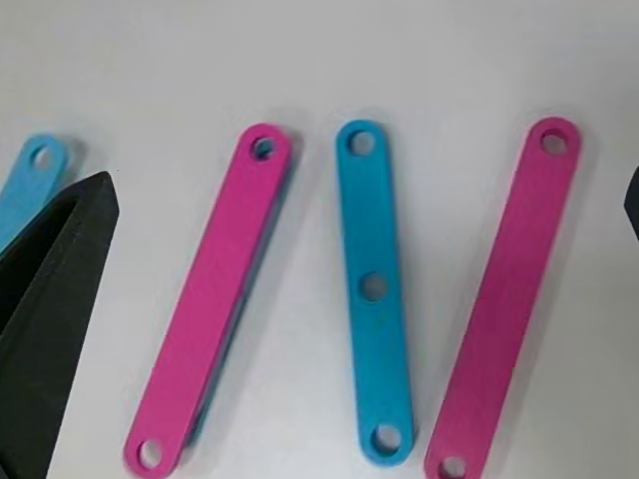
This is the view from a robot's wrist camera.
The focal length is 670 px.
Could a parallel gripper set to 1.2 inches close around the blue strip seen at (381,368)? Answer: yes
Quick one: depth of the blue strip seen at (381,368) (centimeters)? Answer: The camera is 22 centimeters from the blue strip seen at (381,368).
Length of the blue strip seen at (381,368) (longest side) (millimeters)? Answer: close to 116 millimeters
